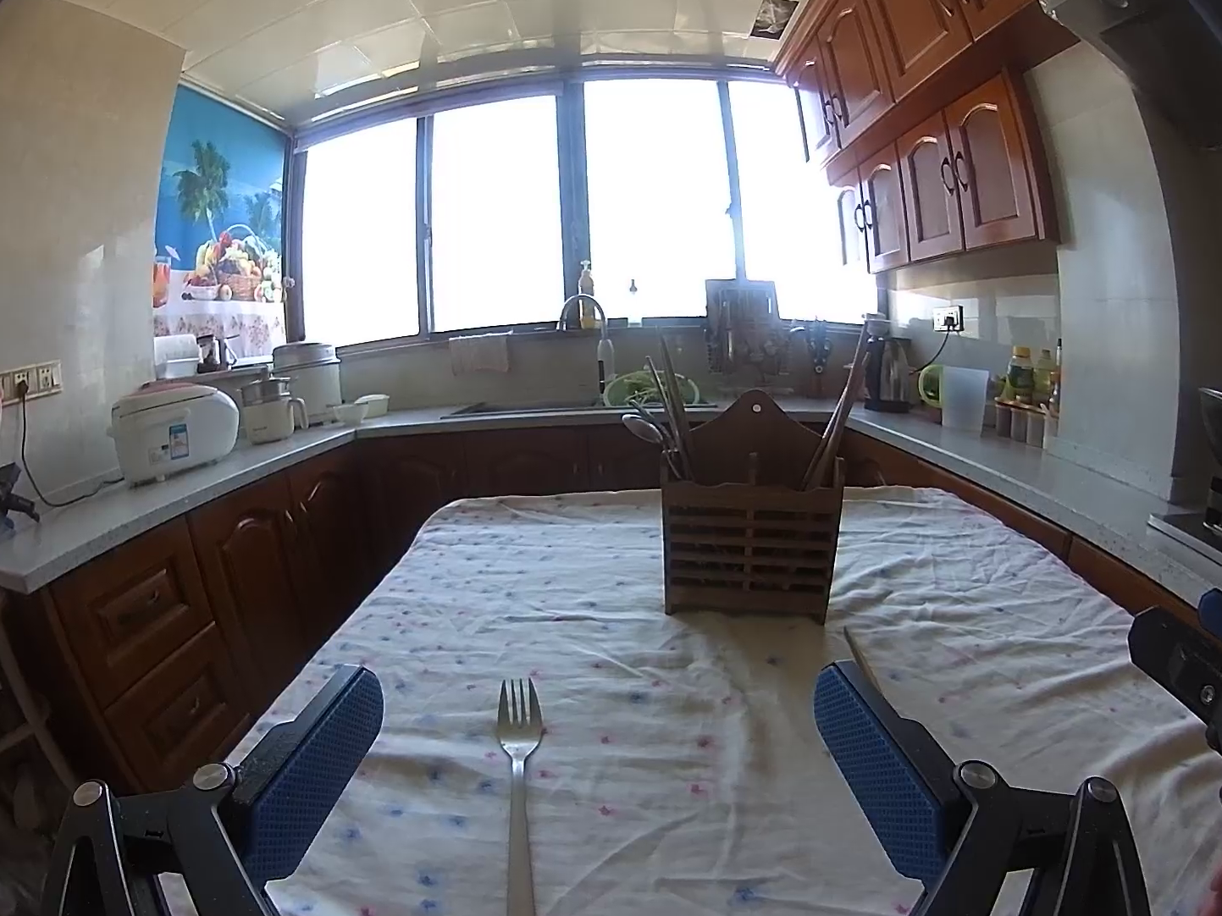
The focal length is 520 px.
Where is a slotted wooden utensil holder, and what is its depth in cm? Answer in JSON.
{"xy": [744, 545], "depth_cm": 41.0}
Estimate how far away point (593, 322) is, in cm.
183.8
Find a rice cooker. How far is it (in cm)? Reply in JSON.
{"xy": [165, 427], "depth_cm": 89.3}
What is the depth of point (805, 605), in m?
0.409
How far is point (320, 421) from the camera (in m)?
1.627
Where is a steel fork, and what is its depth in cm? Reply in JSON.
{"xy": [518, 718], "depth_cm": 31.3}
